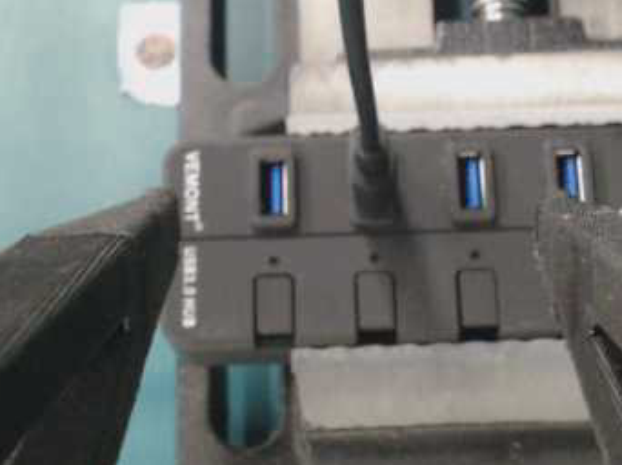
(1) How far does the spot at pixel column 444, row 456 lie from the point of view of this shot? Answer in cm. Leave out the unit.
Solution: 24.0
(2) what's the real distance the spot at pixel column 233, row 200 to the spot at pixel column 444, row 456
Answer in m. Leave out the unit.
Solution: 0.068
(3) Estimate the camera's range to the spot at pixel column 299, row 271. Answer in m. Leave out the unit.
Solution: 0.243
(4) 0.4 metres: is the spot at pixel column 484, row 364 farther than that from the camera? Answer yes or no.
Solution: no
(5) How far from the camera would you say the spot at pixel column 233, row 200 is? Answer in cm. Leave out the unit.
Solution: 24.7
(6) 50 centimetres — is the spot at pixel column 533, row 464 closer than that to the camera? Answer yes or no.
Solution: yes
